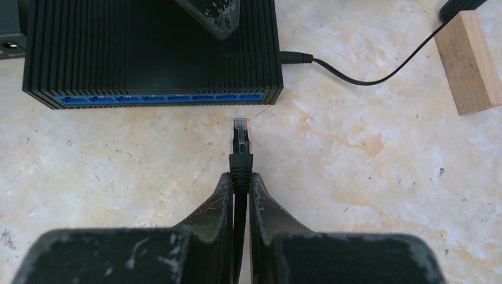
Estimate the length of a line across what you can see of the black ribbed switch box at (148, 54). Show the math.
Actual size ≈ 13.8 cm
Edges: (26, 54), (279, 54)
Apparent size = 279 − 26 = 253 px
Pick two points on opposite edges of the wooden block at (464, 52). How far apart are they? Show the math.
Actual size ≈ 7.3 cm
Edges: (454, 18), (483, 109)
Apparent size = √((483 − 454)² + (109 − 18)²) = 96 px
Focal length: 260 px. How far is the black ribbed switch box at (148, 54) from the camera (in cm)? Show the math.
Distance = focal length × actual size ÷ apparent size = 260 × 13.8 ÷ 253 = 14.2 cm
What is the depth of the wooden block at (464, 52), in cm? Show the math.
Distance = focal length × actual size ÷ apparent size = 260 × 7.3 ÷ 96 = 19.8 cm
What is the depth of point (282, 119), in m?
0.177
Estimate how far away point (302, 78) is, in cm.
18.6
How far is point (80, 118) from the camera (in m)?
0.157
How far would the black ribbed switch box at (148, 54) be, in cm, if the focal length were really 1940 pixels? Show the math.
Distance = focal length × actual size ÷ apparent size = 1940 × 13.8 ÷ 253 = 105.8 cm
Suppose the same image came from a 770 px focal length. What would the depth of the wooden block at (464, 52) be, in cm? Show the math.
Distance = focal length × actual size ÷ apparent size = 770 × 7.3 ÷ 96 = 58.6 cm
